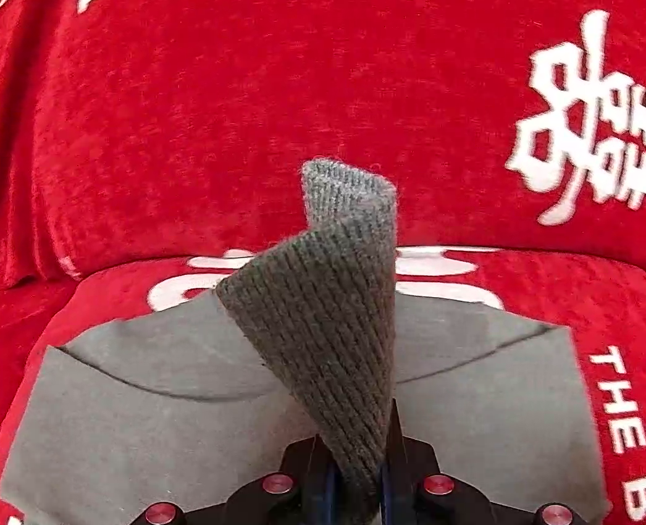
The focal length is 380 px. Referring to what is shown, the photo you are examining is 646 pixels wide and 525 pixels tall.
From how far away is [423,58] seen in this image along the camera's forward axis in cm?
25.0

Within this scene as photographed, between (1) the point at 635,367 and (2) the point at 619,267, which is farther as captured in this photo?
(2) the point at 619,267

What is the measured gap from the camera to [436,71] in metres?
0.253

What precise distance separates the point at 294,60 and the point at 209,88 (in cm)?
6.9

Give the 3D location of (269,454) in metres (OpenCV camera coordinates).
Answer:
(-0.035, 0.118, 0.215)

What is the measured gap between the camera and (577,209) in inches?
11.54

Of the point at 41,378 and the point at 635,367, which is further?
the point at 41,378

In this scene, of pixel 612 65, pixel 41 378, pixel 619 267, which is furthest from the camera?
pixel 619 267

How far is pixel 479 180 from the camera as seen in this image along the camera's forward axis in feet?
0.958

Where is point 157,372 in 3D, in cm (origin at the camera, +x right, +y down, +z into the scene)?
(-13.1, 8.2, 27.0)

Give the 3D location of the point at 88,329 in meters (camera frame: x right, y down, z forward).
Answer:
(-0.242, 0.059, 0.332)

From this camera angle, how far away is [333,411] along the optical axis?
0.077 m

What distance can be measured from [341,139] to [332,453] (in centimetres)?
24.5

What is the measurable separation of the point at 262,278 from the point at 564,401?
0.243m

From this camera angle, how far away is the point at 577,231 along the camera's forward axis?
0.313 metres

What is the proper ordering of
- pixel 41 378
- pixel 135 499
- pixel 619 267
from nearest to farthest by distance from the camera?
pixel 135 499 < pixel 41 378 < pixel 619 267

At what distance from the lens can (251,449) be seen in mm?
218

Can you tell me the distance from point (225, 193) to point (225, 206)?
1.3 cm

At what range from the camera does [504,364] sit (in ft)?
0.797

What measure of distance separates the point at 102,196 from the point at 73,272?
15.8 centimetres

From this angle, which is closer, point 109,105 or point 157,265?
point 109,105

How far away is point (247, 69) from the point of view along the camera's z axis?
0.859ft

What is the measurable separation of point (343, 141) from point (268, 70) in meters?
0.081
